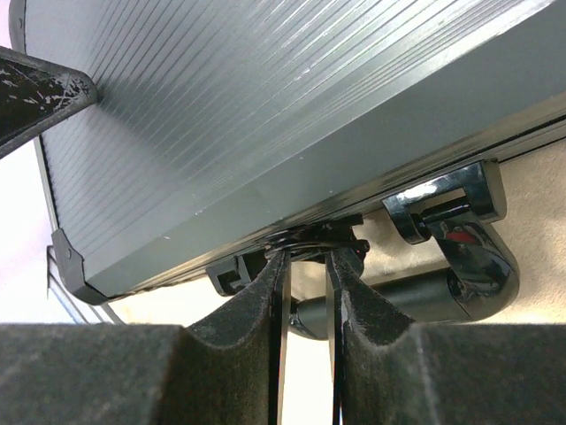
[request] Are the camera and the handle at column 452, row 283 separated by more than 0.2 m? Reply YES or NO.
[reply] NO
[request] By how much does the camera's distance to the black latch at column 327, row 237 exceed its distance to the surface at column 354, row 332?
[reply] About 0.086 m
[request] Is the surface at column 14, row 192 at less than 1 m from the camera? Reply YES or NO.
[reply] YES
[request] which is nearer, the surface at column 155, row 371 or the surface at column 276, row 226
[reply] The surface at column 155, row 371
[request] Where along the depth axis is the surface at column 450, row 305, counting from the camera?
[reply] About 0.149 m
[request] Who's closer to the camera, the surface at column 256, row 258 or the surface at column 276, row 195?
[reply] The surface at column 276, row 195
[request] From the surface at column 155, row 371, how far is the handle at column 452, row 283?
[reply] About 0.138 m
